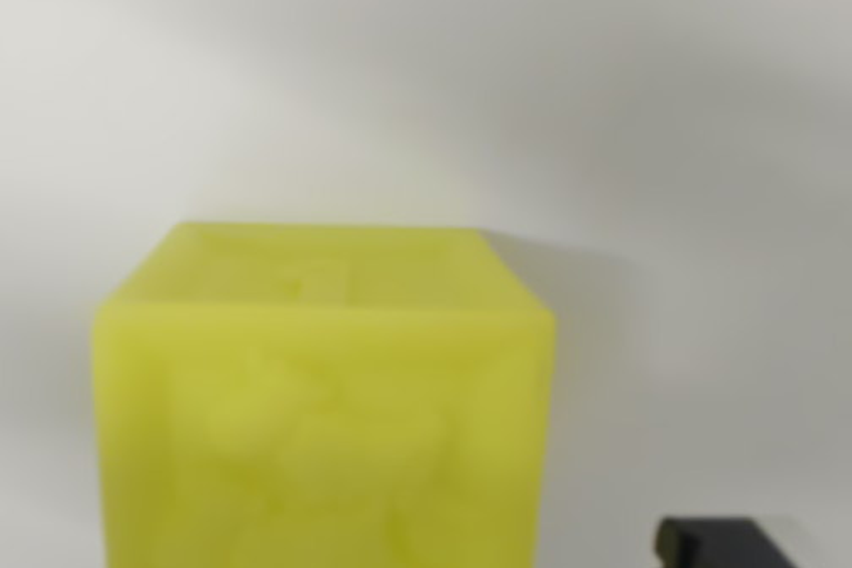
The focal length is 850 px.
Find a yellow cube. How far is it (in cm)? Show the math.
Position in the image: (323, 394)
Edges: (100, 463), (540, 463)
Apparent size = 540 − 100 = 440 px
Real size ≈ 5.4 cm
Depth = focal length × real size / apparent size = 850 × 5.4 / 440 = 10.4 cm
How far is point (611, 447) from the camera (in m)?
0.16
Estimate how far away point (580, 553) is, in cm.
16.2
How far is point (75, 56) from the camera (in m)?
0.14
